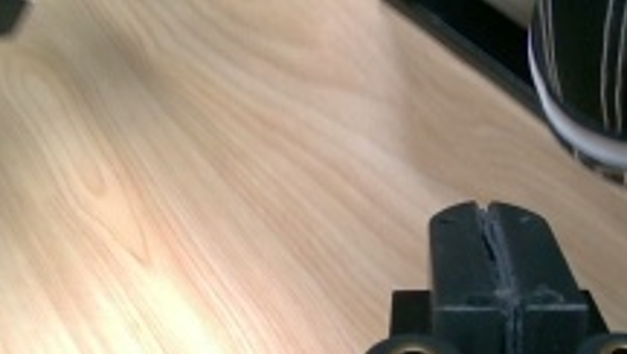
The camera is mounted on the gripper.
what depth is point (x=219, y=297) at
10.9 in.

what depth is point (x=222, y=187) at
12.1 in.

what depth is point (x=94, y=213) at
12.5 in.

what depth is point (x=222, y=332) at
10.6 in.

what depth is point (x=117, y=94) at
14.0 in.

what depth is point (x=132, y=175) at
12.8 in.

